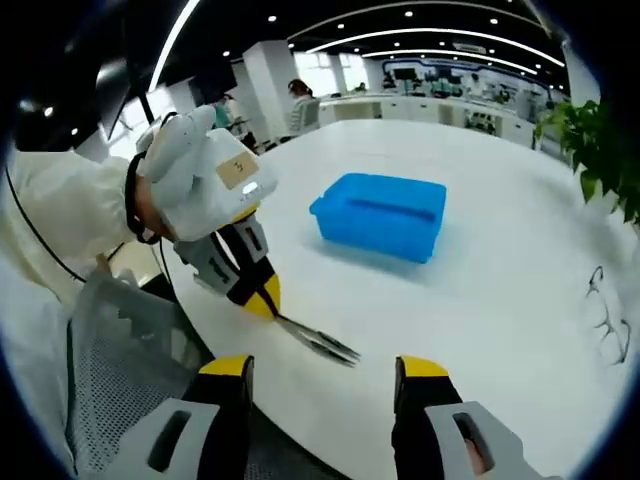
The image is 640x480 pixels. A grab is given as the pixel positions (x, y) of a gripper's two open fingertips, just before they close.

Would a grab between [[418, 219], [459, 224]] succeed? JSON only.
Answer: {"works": true}

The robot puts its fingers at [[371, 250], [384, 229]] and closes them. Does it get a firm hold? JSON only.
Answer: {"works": true}

